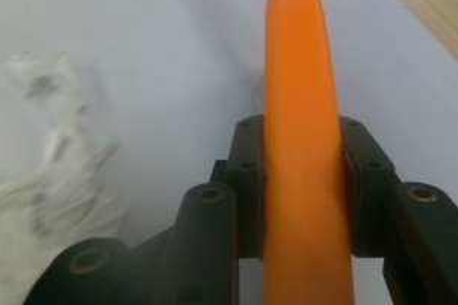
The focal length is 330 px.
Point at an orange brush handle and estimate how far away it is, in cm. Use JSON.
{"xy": [307, 252], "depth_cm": 7.6}
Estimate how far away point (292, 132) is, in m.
0.09
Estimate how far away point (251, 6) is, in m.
0.20
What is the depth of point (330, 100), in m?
0.09
